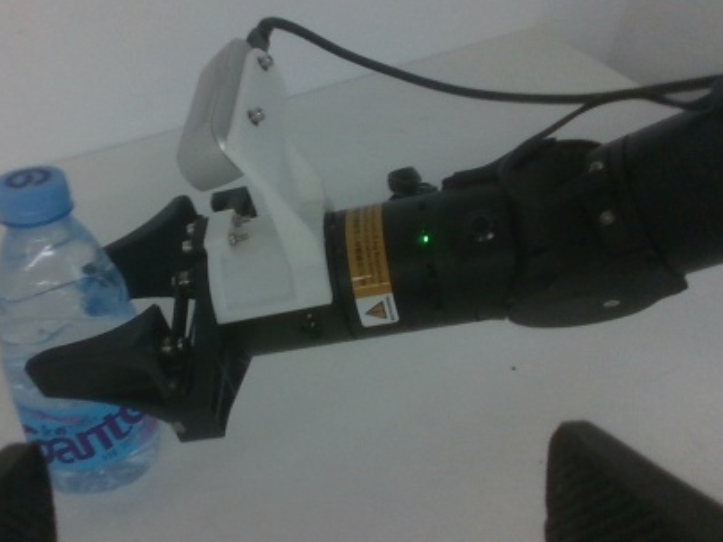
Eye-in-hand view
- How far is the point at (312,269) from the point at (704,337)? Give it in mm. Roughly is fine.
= 342
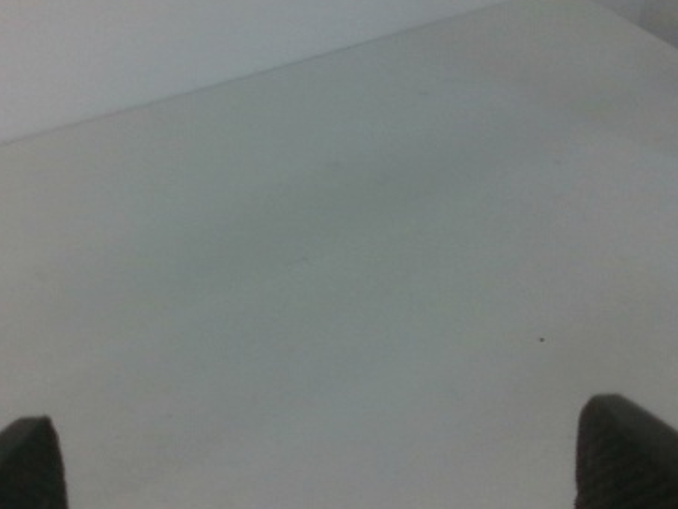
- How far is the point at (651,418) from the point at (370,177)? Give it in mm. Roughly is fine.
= 514
